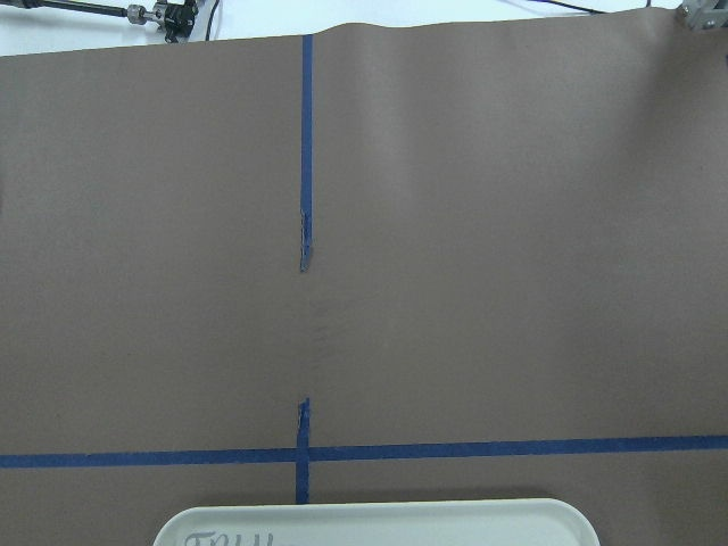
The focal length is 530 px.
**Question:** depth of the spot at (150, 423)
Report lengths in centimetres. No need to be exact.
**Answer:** 41 centimetres

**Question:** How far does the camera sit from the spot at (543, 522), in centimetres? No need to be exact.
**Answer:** 37 centimetres

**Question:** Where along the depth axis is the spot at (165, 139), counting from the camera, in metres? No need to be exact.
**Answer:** 0.50 metres

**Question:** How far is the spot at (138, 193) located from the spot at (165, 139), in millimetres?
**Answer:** 60 millimetres

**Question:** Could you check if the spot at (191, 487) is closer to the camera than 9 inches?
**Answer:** nope

